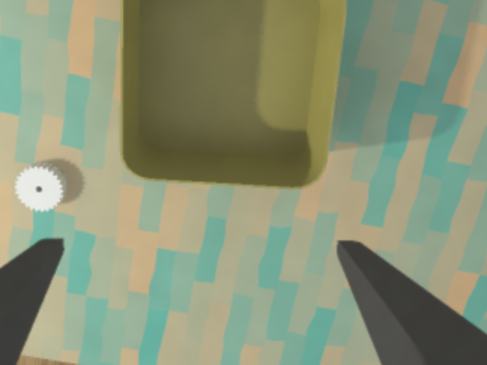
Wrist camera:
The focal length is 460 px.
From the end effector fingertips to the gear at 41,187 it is 41 cm.
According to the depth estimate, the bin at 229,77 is 48 cm from the camera.
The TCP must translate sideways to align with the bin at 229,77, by 3 cm to the right.
